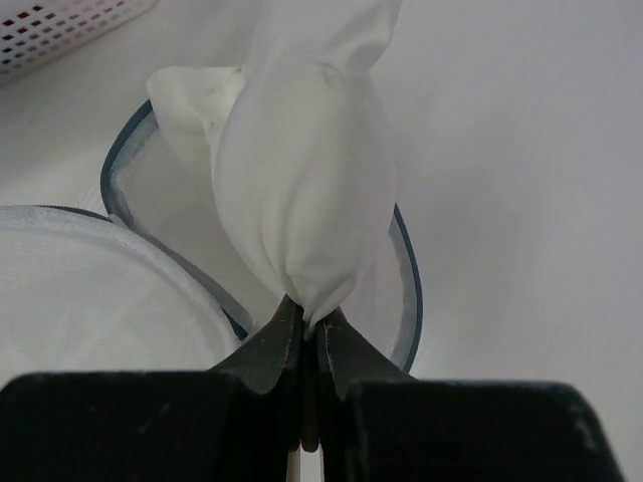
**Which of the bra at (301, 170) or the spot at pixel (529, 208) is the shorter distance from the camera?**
the bra at (301, 170)

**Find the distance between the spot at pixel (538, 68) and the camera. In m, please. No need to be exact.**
approximately 0.32m

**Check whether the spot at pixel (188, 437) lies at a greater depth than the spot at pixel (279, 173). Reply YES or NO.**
NO

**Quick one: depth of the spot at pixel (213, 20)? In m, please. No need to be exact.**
approximately 0.33m

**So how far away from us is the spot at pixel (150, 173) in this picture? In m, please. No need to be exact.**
approximately 0.32m

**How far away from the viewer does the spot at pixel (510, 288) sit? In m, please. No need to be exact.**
approximately 0.32m

